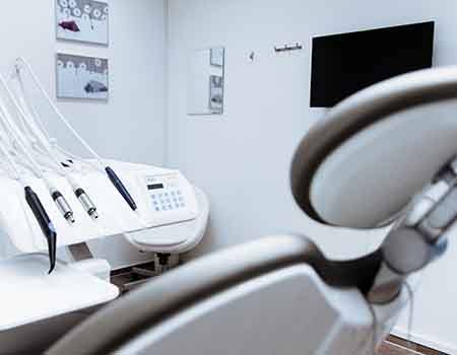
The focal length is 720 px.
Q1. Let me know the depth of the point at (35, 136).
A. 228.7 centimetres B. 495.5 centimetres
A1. A. 228.7 centimetres

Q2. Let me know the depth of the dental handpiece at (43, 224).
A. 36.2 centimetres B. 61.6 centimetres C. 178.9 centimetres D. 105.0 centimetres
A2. C. 178.9 centimetres

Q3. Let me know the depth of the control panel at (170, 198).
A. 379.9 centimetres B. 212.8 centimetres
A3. B. 212.8 centimetres

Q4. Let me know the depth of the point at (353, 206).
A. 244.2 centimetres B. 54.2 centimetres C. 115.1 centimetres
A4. C. 115.1 centimetres

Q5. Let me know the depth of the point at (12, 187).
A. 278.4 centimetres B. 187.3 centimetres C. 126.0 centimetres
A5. B. 187.3 centimetres

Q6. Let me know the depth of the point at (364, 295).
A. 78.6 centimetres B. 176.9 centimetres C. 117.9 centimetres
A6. C. 117.9 centimetres

